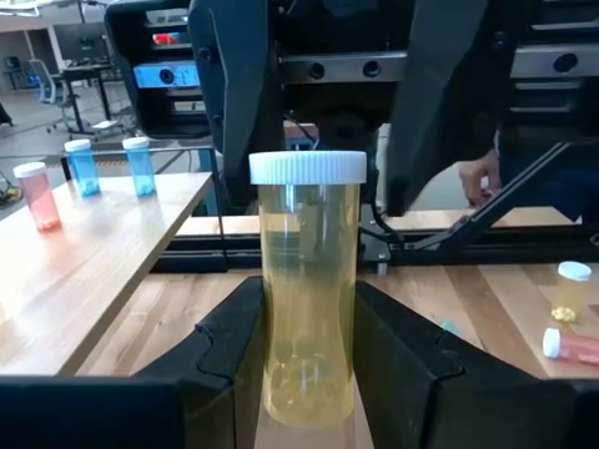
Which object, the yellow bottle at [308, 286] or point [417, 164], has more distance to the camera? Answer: point [417, 164]
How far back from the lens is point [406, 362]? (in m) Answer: 0.070
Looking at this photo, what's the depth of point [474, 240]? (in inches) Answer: 20.7
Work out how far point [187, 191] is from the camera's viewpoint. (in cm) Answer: 43.7
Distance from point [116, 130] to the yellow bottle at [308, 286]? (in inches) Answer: 208.6
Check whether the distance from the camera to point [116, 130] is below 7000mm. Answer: Yes.
